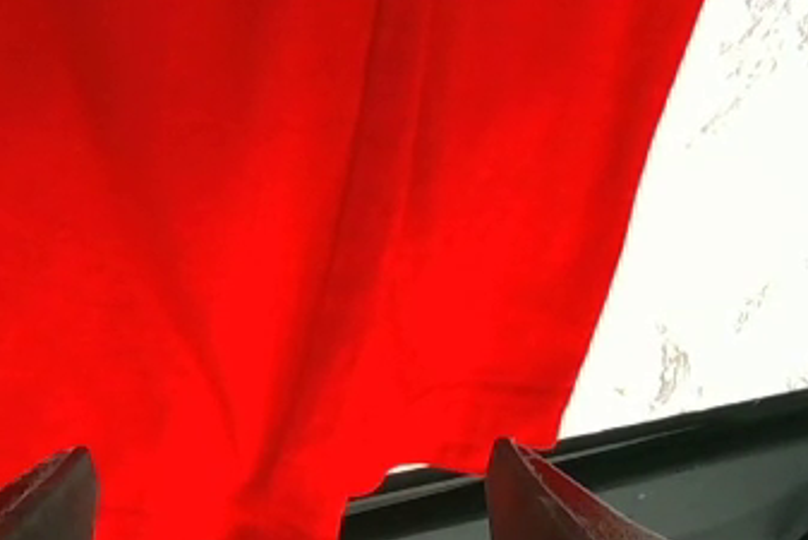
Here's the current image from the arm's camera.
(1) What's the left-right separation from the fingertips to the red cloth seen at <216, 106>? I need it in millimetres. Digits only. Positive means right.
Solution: -15
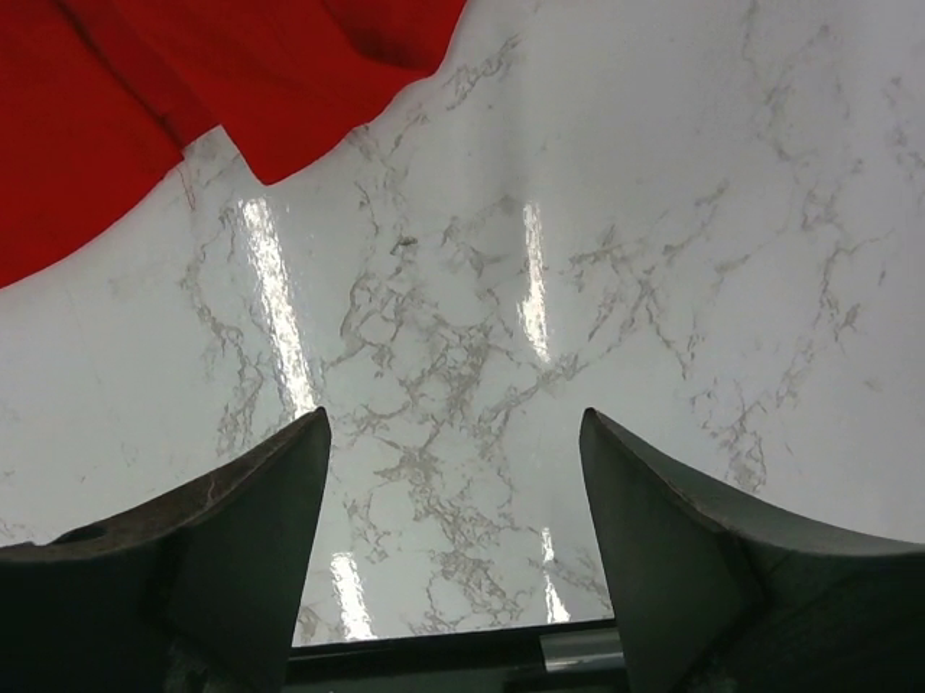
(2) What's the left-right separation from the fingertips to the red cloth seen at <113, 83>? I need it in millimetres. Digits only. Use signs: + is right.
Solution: -139
